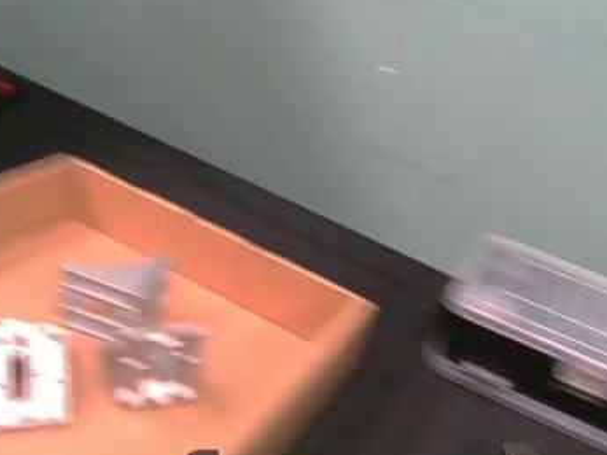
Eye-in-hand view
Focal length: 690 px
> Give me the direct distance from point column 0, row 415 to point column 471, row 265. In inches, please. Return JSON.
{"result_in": 9.8}
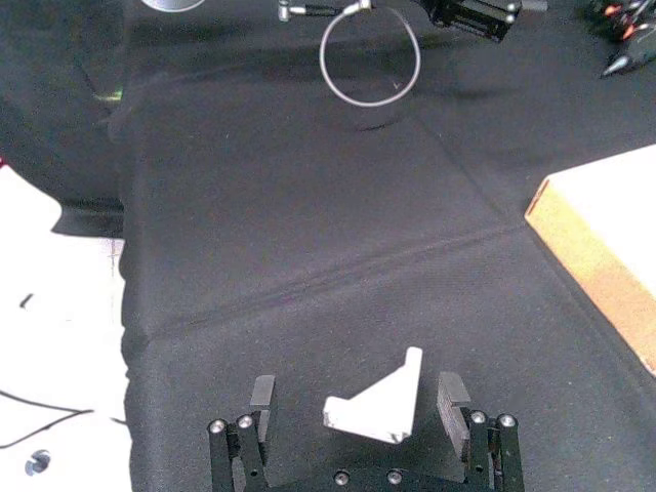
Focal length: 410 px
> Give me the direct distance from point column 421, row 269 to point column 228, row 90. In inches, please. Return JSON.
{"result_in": 9.9}
